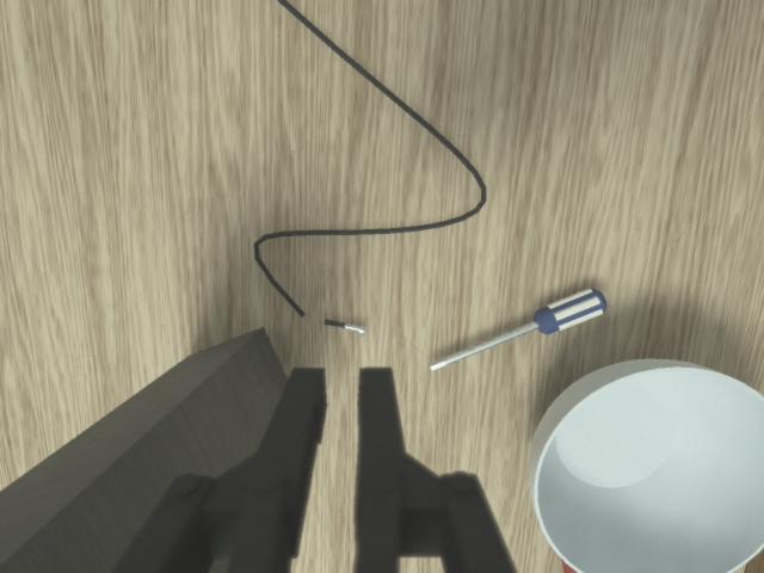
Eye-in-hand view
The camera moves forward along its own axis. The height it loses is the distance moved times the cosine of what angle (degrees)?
11

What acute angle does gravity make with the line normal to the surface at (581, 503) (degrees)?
45

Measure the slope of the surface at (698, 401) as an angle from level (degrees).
47

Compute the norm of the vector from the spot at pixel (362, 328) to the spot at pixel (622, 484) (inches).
8.2

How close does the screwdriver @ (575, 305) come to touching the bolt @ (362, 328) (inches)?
1.8

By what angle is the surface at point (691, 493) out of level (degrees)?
49

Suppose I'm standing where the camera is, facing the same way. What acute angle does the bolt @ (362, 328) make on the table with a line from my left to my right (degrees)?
11

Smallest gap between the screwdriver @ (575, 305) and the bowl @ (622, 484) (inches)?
1.1

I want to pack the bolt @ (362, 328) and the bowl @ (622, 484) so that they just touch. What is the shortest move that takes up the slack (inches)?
4.7

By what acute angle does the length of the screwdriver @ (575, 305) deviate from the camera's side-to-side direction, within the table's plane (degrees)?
24

